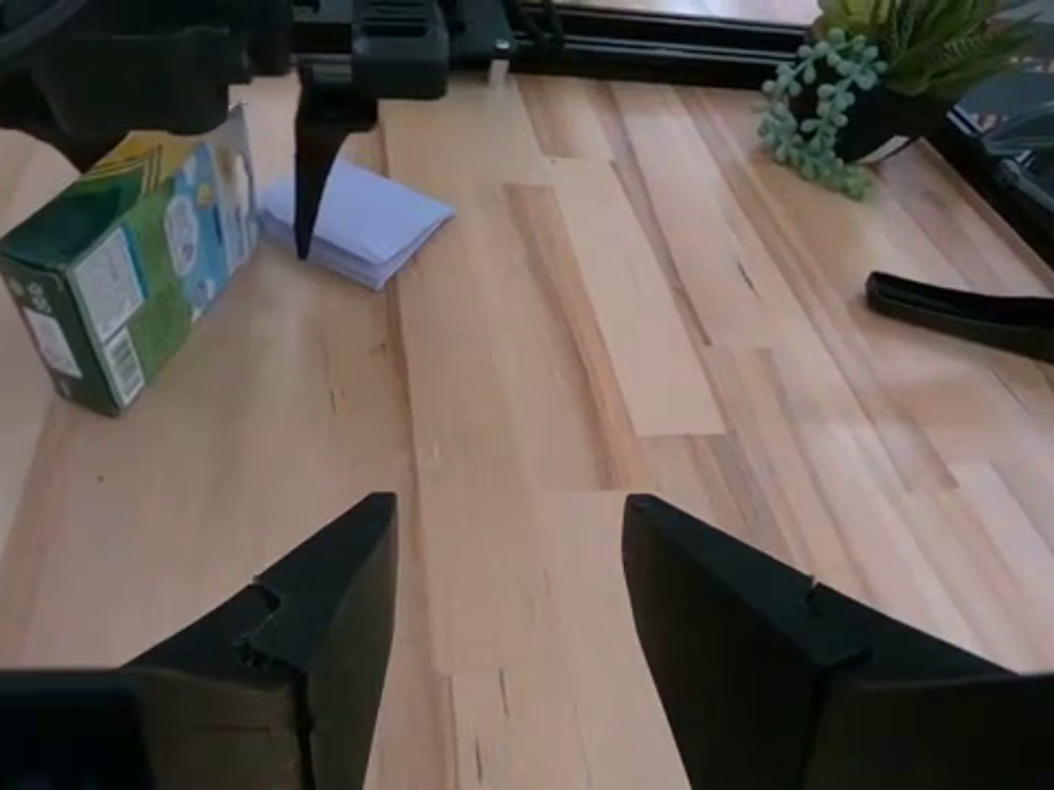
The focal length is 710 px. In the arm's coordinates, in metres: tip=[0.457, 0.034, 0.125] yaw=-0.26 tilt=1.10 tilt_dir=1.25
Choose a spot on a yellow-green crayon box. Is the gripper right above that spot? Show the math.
Yellow-green crayon box: pixel (130, 253)
Where the gripper would land: (439, 761)
Error right in the image ≈ -0.115 m
Error up in the image ≈ 0.140 m
Image right, in the arm's axes = (cos(yaw), sin(yaw)) = (cos(-0.26), sin(-0.26)) = (0.966, -0.257)
Image up, in the arm's axes = (-sin(yaw), cos(yaw)) = (0.257, 0.966)
Move = error right * image right + error up * image up = -0.115 * (0.966, -0.257) + 0.140 * (0.257, 0.966) = (-0.075, 0.165) m
Goal = tip + move = (0.457, 0.034) + (-0.075, 0.165) = (0.382, 0.199) m
Distance to move = sqrt((-0.075)^2 + 0.165^2) = 0.181 m
Lined up (within 0.02 m)? 0.181 >= 0.02, so no
